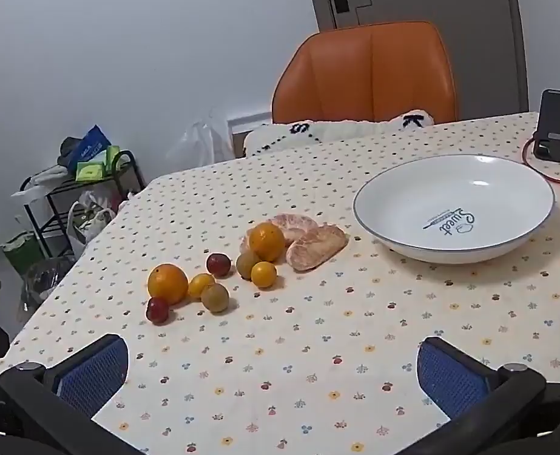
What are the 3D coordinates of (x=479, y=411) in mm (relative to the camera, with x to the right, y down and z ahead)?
(36, 33, 71)

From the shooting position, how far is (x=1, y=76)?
197.9 cm

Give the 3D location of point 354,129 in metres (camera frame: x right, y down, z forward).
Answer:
(0.163, -0.216, 0.976)

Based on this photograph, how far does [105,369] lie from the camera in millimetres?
113

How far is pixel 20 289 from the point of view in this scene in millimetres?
2132

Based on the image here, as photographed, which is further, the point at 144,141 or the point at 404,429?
the point at 144,141

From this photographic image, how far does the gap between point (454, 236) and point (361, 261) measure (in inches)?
3.71

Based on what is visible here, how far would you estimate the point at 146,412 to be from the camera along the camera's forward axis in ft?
1.04

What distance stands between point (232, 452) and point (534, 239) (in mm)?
328

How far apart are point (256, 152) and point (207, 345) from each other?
0.74 metres

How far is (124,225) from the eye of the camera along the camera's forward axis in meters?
0.65

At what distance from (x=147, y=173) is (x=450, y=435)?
223.8 cm

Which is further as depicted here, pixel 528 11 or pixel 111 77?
pixel 111 77

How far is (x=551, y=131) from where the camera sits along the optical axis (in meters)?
0.52

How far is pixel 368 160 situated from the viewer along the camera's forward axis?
2.132 ft

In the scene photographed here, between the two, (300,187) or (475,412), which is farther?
(300,187)

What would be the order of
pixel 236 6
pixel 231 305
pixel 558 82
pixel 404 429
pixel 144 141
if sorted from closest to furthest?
1. pixel 404 429
2. pixel 231 305
3. pixel 558 82
4. pixel 236 6
5. pixel 144 141

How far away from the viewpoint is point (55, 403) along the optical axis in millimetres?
71

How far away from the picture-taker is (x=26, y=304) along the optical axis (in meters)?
1.89

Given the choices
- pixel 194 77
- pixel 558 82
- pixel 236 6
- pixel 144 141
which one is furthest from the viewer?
pixel 144 141

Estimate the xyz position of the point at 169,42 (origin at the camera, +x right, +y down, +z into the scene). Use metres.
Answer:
(-0.485, -0.822, 1.852)

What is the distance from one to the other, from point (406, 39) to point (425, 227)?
654 mm

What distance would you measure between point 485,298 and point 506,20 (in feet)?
5.84
